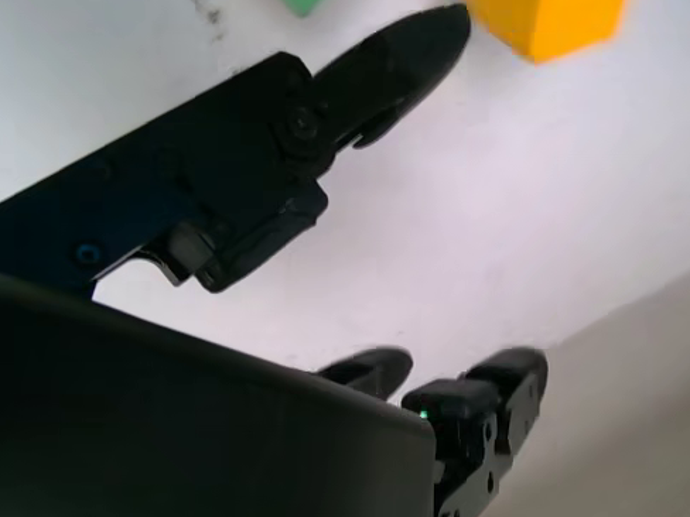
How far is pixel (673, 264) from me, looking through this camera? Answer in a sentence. The distance from the camera to pixel (673, 264) comes out to 0.698 m.
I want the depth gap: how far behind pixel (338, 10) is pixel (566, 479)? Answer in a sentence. The depth offset of pixel (566, 479) relative to pixel (338, 10) is 0.429 m.
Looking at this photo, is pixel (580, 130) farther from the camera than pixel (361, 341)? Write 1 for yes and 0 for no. 0
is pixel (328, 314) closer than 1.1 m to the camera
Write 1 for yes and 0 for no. 1
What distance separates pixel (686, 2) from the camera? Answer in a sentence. From the viewpoint of this photo, pixel (686, 2) is 0.379 m away.
